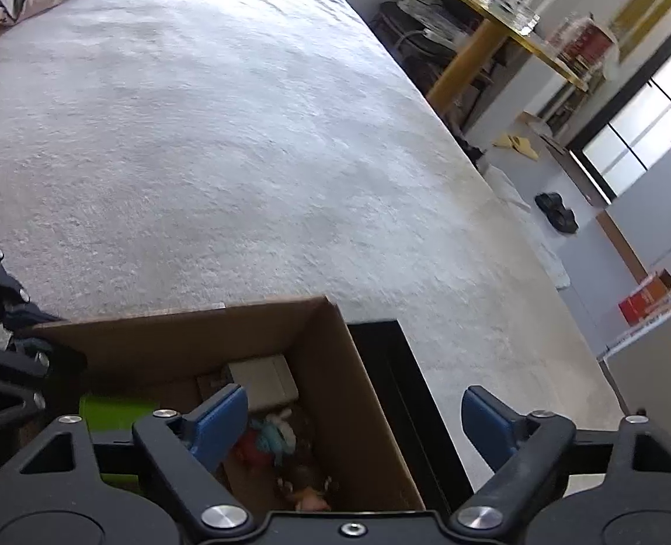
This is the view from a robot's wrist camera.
Operator: Check which of the surface at [21, 315] and the surface at [143, 167] is farther from the camera.
[a] the surface at [143, 167] [b] the surface at [21, 315]
Robot: [a] the surface at [143, 167]
Operator: Is the surface at [95, 268] further away from the camera than the surface at [178, 480]?
[a] Yes [b] No
Robot: [a] Yes
Operator: Estimate how far from the lens the surface at [602, 403] is.
[a] 105.5 cm [b] 49.6 cm
Robot: [b] 49.6 cm
Operator: Estimate the distance between the camera and the surface at [63, 101].
[a] 23.8 cm [b] 37.7 cm [c] 94.0 cm [d] 59.5 cm
Robot: [b] 37.7 cm
Operator: Let me know the depth of the surface at [493, 166].
[a] 90.4 cm [b] 178.1 cm
Robot: [b] 178.1 cm
